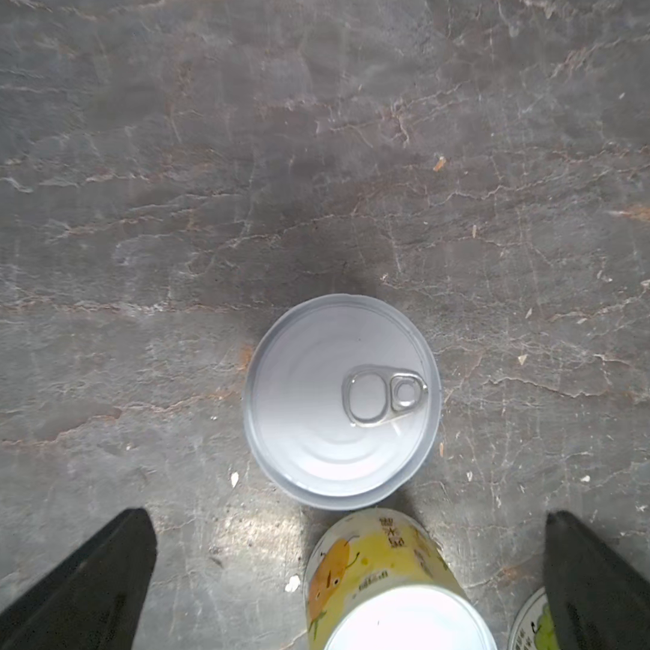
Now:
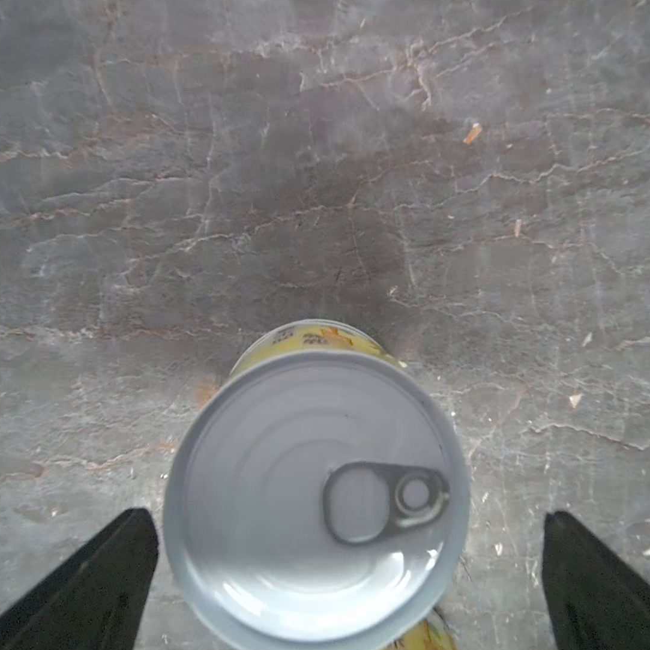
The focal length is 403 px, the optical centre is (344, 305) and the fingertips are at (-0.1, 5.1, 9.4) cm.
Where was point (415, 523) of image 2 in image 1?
[405, 409]
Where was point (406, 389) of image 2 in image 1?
[398, 322]
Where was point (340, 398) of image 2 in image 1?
[354, 327]
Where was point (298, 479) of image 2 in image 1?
[327, 379]
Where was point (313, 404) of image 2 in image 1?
[337, 330]
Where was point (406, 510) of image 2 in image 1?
[399, 401]
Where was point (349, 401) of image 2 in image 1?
[360, 329]
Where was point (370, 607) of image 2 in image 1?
[374, 471]
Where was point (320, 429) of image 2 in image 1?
[342, 348]
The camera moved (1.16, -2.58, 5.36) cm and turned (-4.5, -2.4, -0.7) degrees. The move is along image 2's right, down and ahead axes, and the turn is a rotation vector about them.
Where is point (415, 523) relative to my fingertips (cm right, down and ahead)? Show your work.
Match in image 1: (405, 409)
Lens distortion: small
Without the rotation = (405, 409) rotated by (4.5, 2.4, 0.7) degrees = (420, 377)
Disparity in y = 377 - 523 = -146 px
Pixels from centre = 377 - 305 = 72 px
Depth = (focal length × move down - pixels from centre × move ahead) / disparity = (403 × (-2.58) - 72 × 5.36) / (-146) = (-1039.74 - 385.92) / (-146) = -1425.66 / (-146) = 9.8 cm
Right of the camera ≈ 1.7 cm
Down from the camera ≈ 4.9 cm
Offset = (right, down, depth) - fingertips = (1.7, 4.9, 9.8) - (-0.1, 5.1, 9.4) = (1.8, -0.2, 0.4) cm
Between the fingers? yes
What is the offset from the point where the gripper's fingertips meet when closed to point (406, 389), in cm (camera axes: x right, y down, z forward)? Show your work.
Match in image 1: (398, 322)
Lens distortion: small
Without the rotation = (398, 322) rotated by (4.5, 2.4, 0.7) degrees = (415, 291)
Disparity in y = 291 - 389 = -98 px
Pixels from centre = 291 - 305 = -14 px
Depth = (focal length × move down - pixels from centre × move ahead) / disparity = (403 × (-2.58) - (-14) × 5.36) / (-98) = (-1039.74 - (-75.04)) / (-98) = -964.7 / (-98) = 9.8 cm
Right of the camera ≈ 1.5 cm
Down from the camera ≈ 1.9 cm
Offset = (right, down, depth) - fingertips = (1.5, 1.9, 9.8) - (-0.1, 5.1, 9.4) = (1.6, -3.2, 0.4) cm
Between the fingers? no
